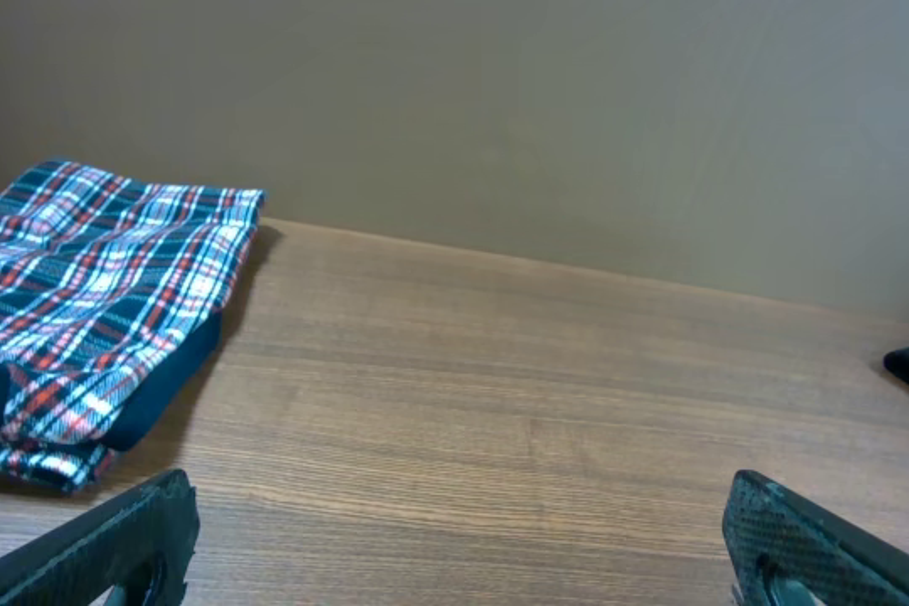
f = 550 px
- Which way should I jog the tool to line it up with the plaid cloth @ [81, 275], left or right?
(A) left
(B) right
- (A)
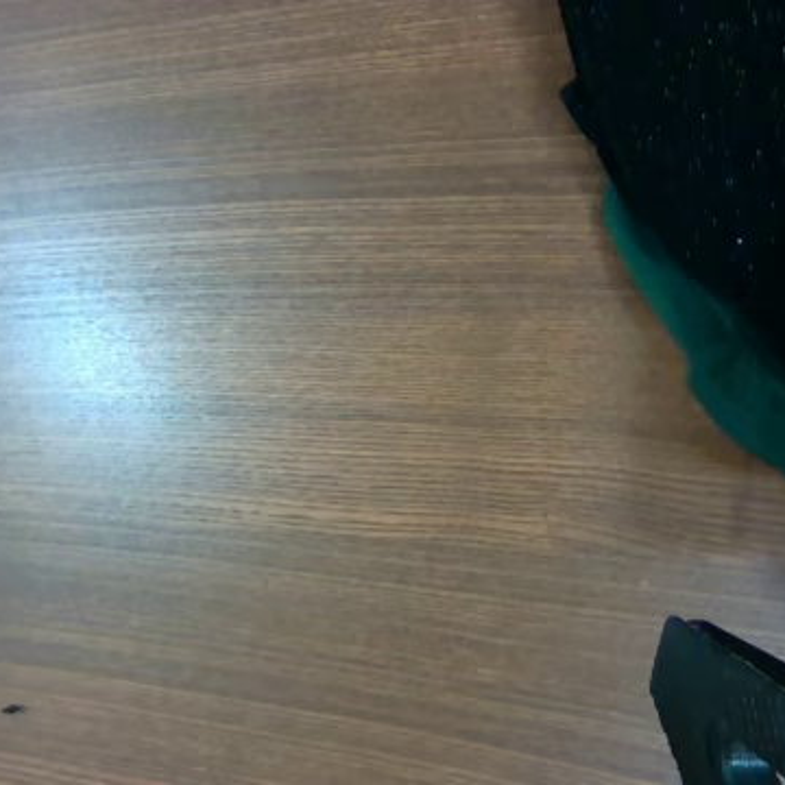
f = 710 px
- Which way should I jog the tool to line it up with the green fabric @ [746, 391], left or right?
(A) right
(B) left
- (A)
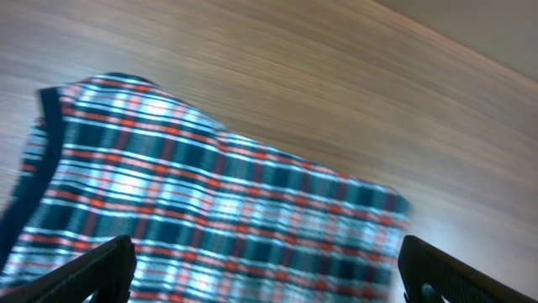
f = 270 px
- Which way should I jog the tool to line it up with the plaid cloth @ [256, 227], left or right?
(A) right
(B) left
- (B)
